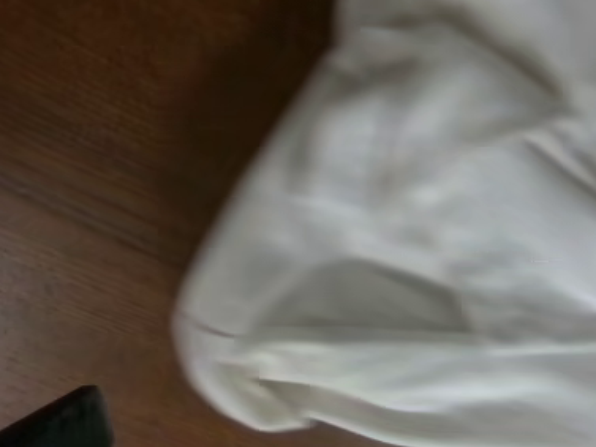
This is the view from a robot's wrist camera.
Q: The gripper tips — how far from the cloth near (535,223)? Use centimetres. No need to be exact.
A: approximately 13 centimetres
